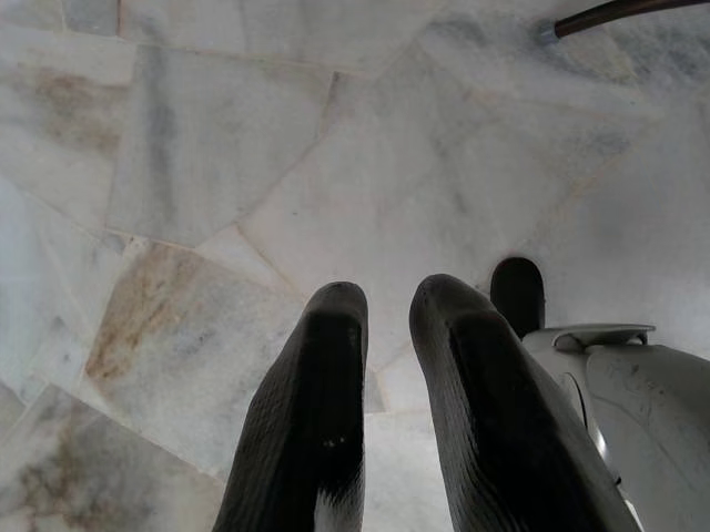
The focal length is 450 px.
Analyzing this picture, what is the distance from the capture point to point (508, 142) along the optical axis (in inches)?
25.43

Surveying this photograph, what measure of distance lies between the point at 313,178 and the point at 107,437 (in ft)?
1.823

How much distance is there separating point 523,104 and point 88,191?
0.712 metres

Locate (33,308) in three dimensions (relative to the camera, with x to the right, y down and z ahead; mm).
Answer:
(-566, 77, 787)

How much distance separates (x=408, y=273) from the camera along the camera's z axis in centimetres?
66.7

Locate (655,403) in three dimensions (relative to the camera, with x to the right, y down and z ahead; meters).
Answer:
(0.142, 0.067, 0.216)

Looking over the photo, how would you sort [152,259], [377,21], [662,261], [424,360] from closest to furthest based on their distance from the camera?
[424,360] < [662,261] < [377,21] < [152,259]

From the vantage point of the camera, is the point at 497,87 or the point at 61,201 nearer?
the point at 497,87

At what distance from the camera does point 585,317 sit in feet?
2.073

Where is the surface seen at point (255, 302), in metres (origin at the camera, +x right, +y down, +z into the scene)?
(-0.160, 0.059, 0.710)

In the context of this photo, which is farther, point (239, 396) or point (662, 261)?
point (239, 396)

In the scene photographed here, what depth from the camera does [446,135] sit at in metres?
0.660

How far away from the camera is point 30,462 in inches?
31.01

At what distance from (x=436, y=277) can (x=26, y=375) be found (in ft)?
3.059

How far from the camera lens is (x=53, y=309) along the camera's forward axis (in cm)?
77.9

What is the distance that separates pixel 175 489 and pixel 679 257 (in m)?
0.838

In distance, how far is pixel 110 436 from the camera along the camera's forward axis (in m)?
0.759

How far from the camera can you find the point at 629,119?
2.044 feet

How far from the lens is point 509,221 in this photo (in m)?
0.645

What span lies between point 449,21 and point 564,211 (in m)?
0.322

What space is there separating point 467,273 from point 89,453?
698mm

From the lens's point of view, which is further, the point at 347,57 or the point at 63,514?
the point at 63,514

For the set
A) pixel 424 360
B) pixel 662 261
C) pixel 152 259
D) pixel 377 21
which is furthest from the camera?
pixel 152 259
